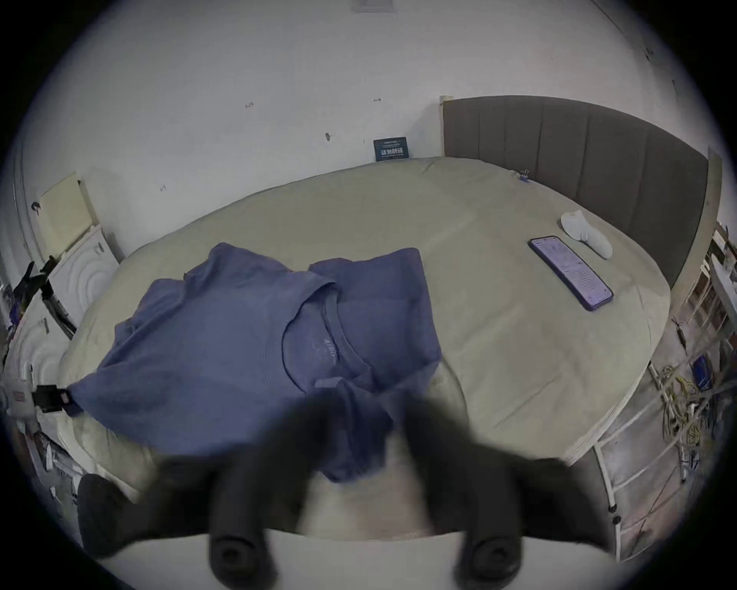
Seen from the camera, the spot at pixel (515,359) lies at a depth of 17.5 cm.
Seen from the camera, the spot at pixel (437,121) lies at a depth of 87.1 cm.
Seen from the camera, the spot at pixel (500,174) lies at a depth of 51.5 cm.
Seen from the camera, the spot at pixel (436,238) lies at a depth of 33.2 cm.
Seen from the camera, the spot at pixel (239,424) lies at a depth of 17.8 cm.
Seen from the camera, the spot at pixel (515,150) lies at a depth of 48.1 cm.
